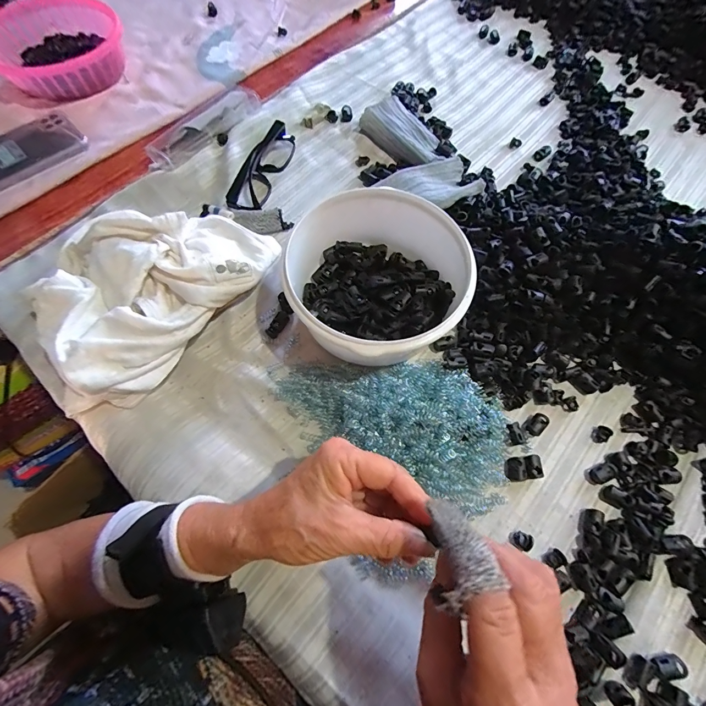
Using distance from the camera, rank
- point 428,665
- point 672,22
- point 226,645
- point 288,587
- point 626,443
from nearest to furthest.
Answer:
point 428,665, point 226,645, point 288,587, point 626,443, point 672,22

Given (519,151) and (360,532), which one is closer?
(360,532)

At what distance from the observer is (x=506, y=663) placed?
0.14 meters

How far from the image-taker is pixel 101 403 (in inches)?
12.10

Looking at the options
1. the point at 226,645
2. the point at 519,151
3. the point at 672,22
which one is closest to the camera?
the point at 226,645

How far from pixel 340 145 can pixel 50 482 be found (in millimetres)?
697

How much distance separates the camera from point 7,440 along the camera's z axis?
59.3cm

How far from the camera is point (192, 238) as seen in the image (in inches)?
13.88

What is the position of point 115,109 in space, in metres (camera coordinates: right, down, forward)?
(-0.324, -0.332, 0.476)

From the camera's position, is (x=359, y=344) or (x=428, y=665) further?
(x=359, y=344)

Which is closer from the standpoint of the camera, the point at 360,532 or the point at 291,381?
the point at 360,532

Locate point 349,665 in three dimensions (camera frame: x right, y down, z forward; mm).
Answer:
(-2, 222, 248)

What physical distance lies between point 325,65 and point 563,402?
1.850 ft

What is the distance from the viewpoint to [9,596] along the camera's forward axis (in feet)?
0.71

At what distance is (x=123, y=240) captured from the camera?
0.32 metres

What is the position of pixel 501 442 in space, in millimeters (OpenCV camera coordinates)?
(131, 79, 308)

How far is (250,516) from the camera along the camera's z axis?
8.46 inches

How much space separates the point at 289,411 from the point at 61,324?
20.3 cm

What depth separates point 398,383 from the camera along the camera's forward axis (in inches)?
12.33

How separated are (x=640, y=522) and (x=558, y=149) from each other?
17.24 inches

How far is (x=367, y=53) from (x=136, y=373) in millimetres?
583

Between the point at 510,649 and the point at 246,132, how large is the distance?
535 millimetres

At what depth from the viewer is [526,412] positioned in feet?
1.07
